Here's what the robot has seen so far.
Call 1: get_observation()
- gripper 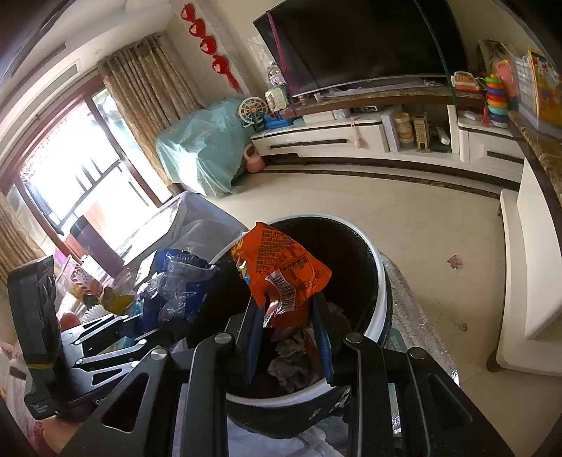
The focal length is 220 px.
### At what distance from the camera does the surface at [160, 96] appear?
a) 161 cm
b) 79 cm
a

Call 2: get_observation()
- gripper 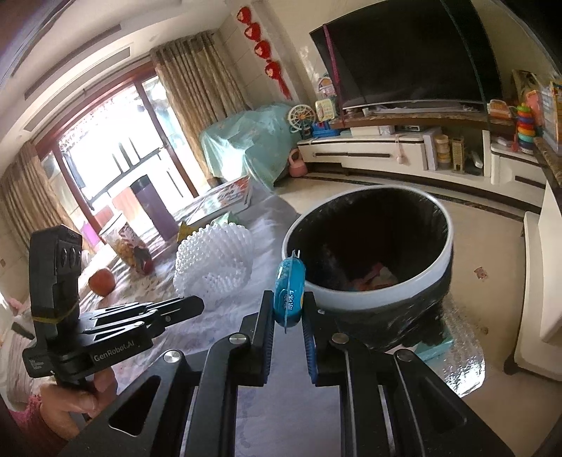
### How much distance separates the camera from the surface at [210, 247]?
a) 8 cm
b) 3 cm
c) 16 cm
c

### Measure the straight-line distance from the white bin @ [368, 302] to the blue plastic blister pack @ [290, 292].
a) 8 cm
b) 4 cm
a

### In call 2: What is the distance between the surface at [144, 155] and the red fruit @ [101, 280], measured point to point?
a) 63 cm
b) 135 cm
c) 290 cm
c

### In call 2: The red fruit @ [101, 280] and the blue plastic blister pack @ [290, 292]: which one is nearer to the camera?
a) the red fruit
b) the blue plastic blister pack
b

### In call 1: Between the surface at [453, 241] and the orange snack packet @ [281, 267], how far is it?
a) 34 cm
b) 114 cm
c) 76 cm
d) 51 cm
c

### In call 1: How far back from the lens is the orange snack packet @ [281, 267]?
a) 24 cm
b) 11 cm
b

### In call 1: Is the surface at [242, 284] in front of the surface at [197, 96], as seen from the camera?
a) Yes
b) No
a

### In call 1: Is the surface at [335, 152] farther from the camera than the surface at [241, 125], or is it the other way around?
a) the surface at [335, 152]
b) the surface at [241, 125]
b

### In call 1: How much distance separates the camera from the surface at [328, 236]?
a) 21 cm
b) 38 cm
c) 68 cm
a

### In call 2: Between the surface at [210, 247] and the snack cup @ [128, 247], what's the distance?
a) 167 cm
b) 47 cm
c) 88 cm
b

